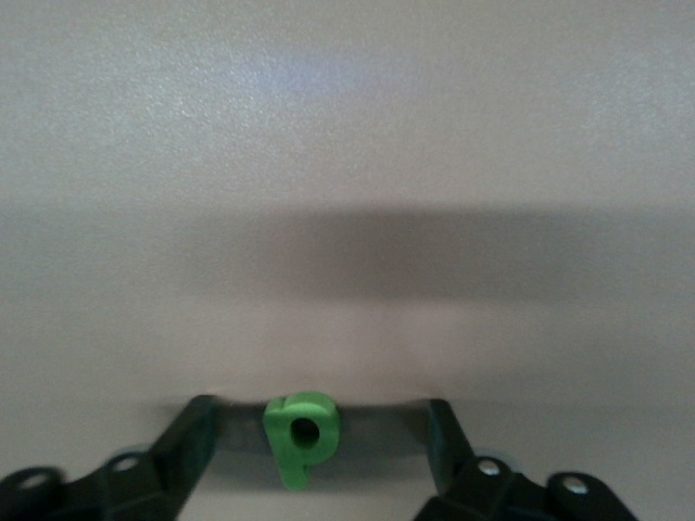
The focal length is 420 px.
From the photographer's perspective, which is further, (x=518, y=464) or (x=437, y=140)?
(x=518, y=464)

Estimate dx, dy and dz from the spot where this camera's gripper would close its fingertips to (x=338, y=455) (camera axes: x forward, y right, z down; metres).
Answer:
(-0.012, 0.006, 0.010)

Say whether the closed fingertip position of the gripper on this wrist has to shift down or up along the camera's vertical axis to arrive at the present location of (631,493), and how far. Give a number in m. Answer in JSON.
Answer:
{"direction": "down", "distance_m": 0.025}

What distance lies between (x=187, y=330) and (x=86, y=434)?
0.06 meters

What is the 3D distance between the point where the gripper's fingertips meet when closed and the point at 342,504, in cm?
3.3

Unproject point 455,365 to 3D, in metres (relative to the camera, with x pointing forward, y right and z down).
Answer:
(0.144, 0.036, 0.035)

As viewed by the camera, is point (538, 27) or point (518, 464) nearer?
point (538, 27)

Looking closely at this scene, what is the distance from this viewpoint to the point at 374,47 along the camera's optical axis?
0.13 m

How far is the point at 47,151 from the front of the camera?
134mm

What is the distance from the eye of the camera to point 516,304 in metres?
0.14

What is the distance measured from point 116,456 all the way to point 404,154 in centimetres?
14.7

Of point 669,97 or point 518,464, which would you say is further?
point 518,464

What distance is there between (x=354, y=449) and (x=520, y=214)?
10.0 cm

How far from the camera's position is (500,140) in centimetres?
13.0

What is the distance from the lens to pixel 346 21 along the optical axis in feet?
0.41

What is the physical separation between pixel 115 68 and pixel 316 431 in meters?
0.14

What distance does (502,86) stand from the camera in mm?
127

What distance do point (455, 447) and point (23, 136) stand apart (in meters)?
0.17

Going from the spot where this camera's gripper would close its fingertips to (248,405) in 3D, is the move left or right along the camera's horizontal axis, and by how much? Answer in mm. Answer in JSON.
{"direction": "left", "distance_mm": 25}

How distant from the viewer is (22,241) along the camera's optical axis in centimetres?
14.0

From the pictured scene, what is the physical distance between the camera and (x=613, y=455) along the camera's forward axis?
14.9 centimetres

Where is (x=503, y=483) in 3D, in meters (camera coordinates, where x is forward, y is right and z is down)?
(0.102, 0.037, 0.054)

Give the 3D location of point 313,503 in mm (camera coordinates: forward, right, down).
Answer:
(156, -14, 90)

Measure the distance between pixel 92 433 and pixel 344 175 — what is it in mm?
131

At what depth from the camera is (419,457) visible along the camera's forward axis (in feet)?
0.50
